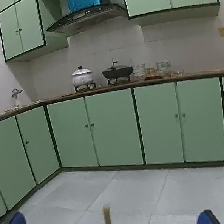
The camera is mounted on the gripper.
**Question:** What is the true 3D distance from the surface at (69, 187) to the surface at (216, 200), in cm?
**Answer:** Roughly 127.5 cm.

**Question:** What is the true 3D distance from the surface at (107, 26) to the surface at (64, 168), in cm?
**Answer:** Roughly 163.0 cm.

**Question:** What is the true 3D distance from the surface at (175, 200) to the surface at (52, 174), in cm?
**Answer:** Roughly 135.4 cm.

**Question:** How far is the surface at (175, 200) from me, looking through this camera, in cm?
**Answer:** Depth: 146.1 cm.

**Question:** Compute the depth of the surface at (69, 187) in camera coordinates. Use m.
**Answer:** 1.999 m or so.

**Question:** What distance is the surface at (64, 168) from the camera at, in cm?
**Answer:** Close to 242.7 cm.

